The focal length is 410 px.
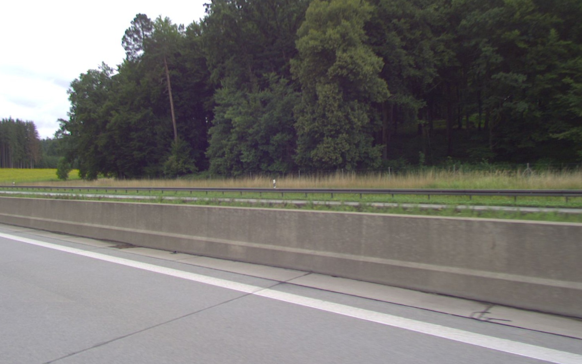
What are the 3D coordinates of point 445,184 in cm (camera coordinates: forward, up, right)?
(2693, -14, 962)

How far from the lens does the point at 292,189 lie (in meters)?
28.3

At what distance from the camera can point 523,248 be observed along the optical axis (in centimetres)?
500

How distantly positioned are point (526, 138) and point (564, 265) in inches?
1851

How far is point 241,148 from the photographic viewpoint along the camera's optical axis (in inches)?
1845

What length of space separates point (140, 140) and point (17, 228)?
65.7 metres

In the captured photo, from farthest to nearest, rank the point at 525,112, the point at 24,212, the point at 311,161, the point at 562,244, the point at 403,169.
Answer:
the point at 403,169 > the point at 525,112 > the point at 311,161 > the point at 24,212 > the point at 562,244

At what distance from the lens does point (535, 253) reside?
496cm

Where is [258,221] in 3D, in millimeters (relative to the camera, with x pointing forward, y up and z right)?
(7208, -679, -574)

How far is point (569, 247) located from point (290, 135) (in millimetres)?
42154

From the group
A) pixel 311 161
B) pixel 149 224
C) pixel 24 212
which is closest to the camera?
pixel 149 224

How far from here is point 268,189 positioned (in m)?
29.6

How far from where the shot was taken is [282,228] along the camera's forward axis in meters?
6.92

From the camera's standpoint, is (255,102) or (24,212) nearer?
(24,212)

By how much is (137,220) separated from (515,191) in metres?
18.4

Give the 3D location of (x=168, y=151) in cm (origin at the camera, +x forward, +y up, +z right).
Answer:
(7555, 562, -2321)

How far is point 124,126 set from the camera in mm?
73579

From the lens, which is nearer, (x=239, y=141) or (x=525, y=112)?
(x=525, y=112)

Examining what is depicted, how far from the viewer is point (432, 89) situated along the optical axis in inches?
2119

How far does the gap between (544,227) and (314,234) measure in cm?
297

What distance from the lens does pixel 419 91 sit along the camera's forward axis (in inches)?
2261

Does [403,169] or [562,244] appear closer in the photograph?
[562,244]

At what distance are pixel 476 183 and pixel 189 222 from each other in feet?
71.4
